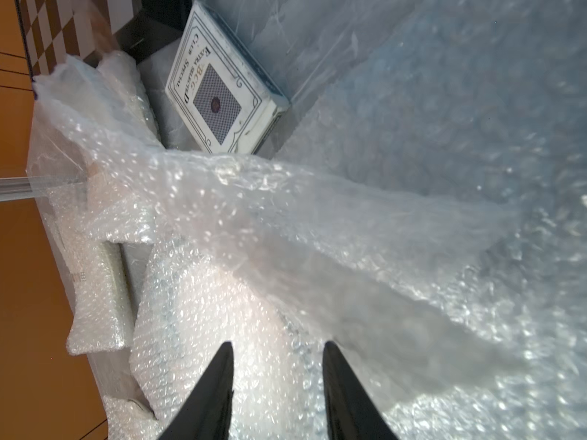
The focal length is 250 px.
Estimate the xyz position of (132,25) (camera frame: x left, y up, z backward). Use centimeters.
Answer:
(11.7, 13.3, -17.1)

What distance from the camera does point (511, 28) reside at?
0.09 m

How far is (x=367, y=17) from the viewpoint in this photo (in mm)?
123

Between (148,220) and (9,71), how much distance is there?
1.589 feet

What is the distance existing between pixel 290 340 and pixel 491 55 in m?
0.18

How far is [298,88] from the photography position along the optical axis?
0.15 meters

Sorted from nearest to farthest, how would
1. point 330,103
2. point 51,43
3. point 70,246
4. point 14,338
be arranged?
point 330,103, point 51,43, point 70,246, point 14,338

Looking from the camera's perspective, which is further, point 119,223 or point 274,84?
point 119,223

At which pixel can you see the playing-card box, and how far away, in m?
(223, 96), 0.159 m

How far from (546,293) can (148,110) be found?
28.0 cm

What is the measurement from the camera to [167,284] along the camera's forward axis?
0.27 meters

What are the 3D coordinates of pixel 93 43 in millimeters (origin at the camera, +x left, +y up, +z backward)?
(174, 142, -201)

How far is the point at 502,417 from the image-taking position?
4.74 inches

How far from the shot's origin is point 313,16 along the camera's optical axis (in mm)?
138

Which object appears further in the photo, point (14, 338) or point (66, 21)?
point (14, 338)

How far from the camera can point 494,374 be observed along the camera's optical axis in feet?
0.39

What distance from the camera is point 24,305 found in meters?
0.56

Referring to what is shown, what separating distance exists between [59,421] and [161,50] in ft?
2.58
